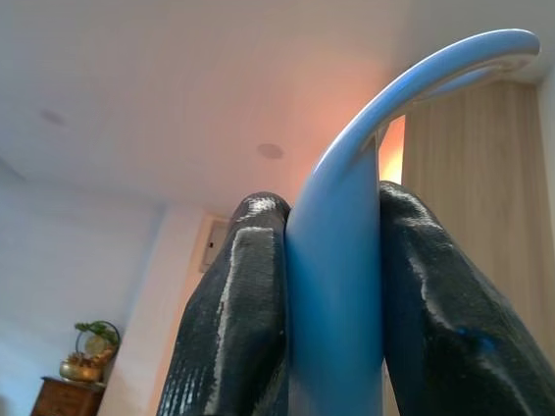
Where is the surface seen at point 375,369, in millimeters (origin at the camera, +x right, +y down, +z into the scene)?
(18, 30, 74)

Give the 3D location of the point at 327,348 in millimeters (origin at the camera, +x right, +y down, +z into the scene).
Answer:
(9, 26, 75)

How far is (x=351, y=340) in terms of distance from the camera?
0.075 meters

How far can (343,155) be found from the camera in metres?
0.076

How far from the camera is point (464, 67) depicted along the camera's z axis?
70 millimetres

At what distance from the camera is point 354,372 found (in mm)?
75

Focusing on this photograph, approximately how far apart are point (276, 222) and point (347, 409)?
38 mm

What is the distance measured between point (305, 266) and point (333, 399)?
2.6cm

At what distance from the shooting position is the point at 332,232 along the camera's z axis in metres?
0.074

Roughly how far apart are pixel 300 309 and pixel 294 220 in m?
0.017

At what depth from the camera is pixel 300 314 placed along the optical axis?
3.00 inches

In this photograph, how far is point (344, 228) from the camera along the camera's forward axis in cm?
7.4

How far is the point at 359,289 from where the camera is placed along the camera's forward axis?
75 mm

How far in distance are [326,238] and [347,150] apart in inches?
0.70

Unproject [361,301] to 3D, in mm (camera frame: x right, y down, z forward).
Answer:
(16, 17, 75)

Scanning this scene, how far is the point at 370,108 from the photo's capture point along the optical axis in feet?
0.276
